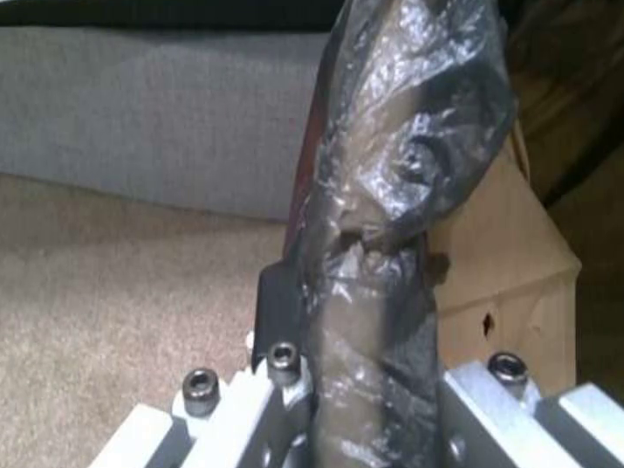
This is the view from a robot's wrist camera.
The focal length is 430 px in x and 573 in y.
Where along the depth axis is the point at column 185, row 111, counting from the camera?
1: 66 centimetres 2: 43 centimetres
2
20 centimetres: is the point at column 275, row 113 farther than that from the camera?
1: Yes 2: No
1
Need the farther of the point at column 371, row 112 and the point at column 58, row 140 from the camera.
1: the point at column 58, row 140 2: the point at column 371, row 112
1
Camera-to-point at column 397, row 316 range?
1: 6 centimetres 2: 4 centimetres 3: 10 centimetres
3
